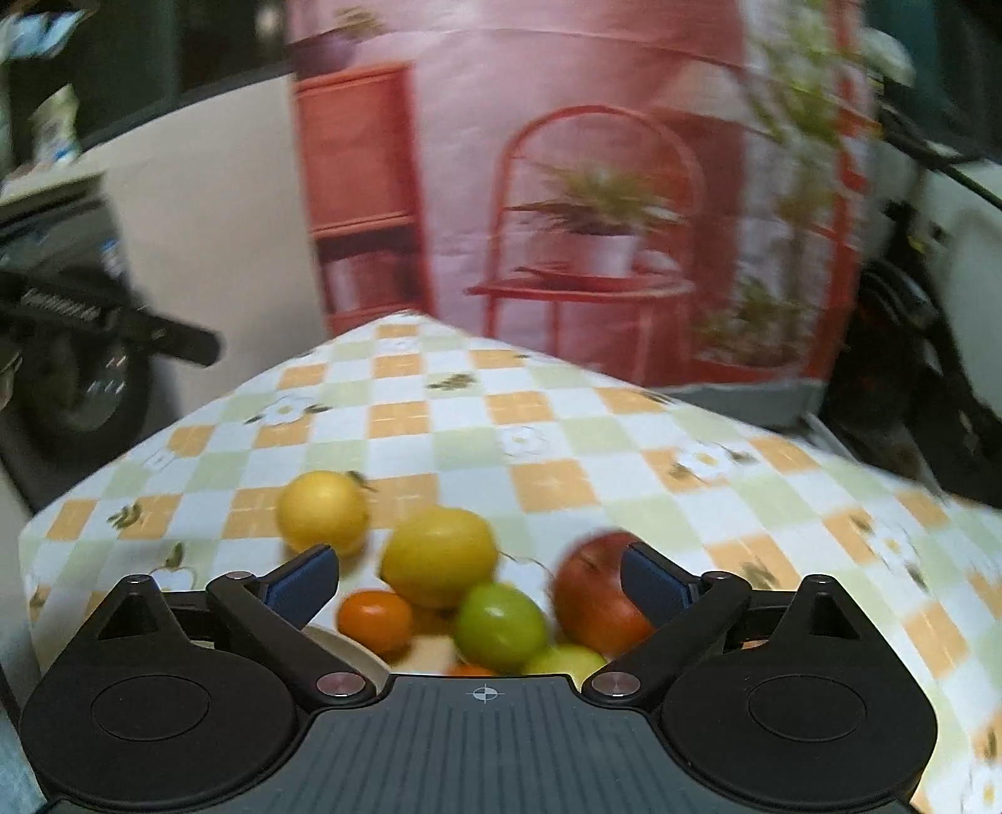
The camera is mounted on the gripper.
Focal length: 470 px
Ignore everything else; how wide is the yellow fruit seen at [439, 552]?
2.3 inches.
If I'm looking through this camera, how far away is the apple seen at [593, 608]?
7.7 inches.
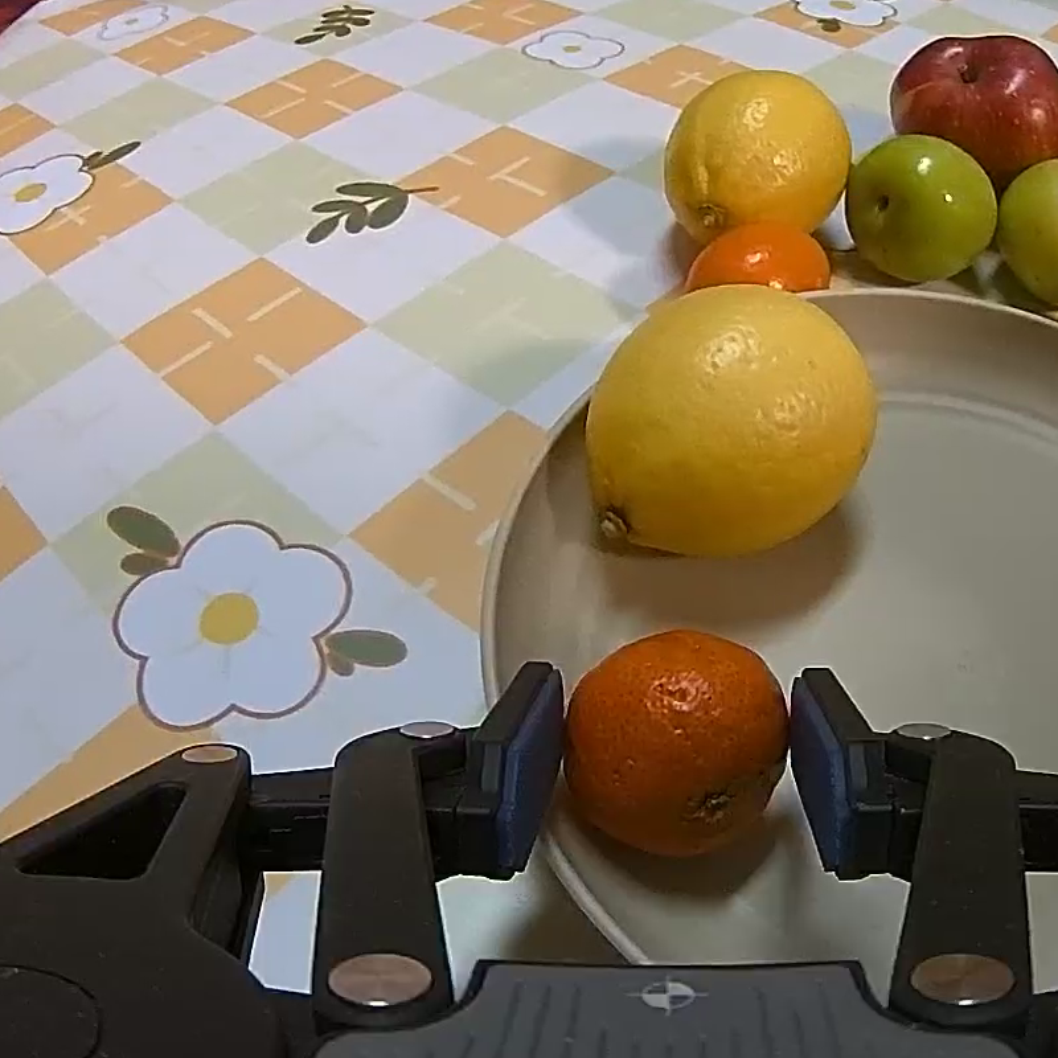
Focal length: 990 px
Ignore everything else; how wide is the big lemon seen at [730, 417]?
2.4 inches.
If I'm looking through this camera, how far away is the plate seen at [972, 585]?
8.7 inches.
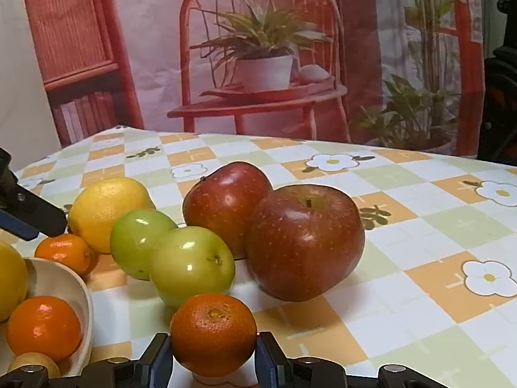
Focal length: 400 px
Ignore everything else; how wide is the tangerine seen at [212, 328]?
1.2 inches.
If I'm looking through this camera, how far away is the tangerine seen at [212, 328]?
5.3 inches.
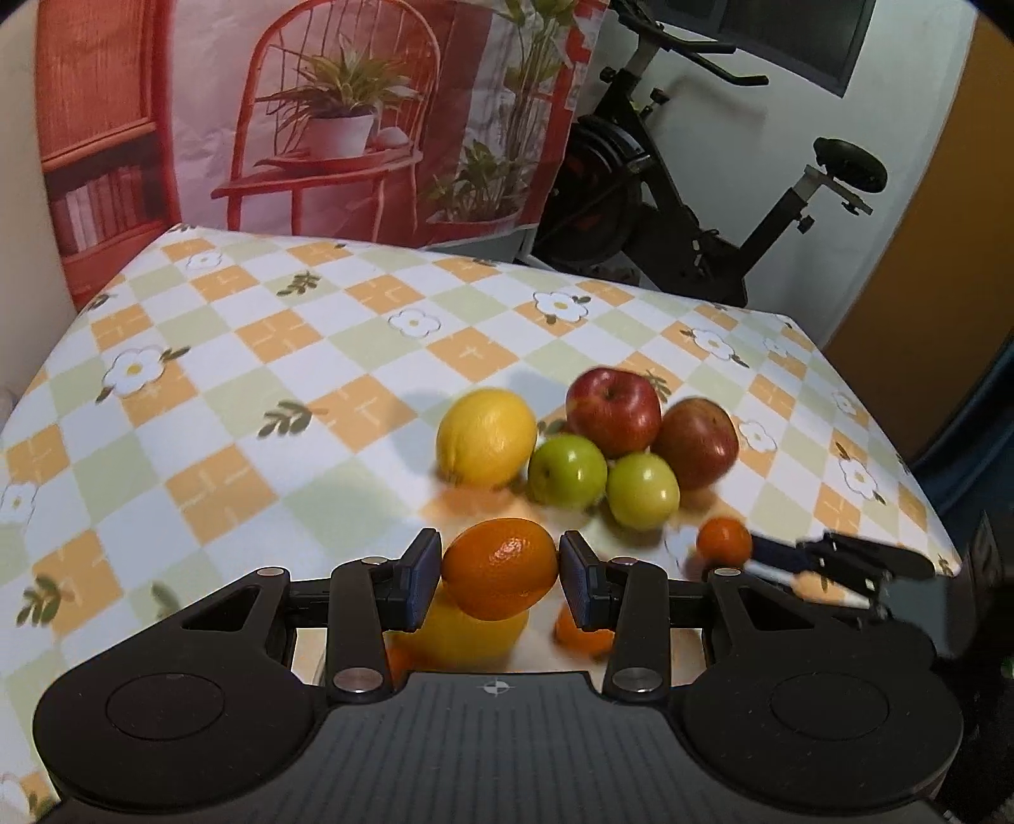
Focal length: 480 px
Ignore everything else; how wide is the large lemon seen at [487, 436]?
2.2 inches.
If I'm looking through this camera, how far away is the tangerine seen at [498, 568]?
5.6 inches.
